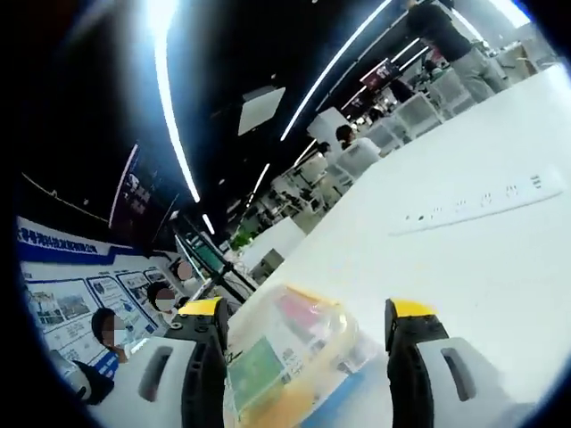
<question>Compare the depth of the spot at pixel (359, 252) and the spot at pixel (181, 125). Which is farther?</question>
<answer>The spot at pixel (181, 125)</answer>
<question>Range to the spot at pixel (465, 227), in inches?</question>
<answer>6.9 inches</answer>
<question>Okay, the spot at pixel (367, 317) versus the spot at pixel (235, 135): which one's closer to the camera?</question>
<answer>The spot at pixel (367, 317)</answer>
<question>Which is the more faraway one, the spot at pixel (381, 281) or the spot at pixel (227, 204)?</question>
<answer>The spot at pixel (227, 204)</answer>
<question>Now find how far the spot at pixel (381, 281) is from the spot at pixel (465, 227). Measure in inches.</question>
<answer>5.4 inches</answer>
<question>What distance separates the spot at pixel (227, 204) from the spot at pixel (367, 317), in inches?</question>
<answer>191.8 inches</answer>
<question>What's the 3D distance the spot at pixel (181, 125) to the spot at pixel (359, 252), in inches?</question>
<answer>116.5 inches</answer>
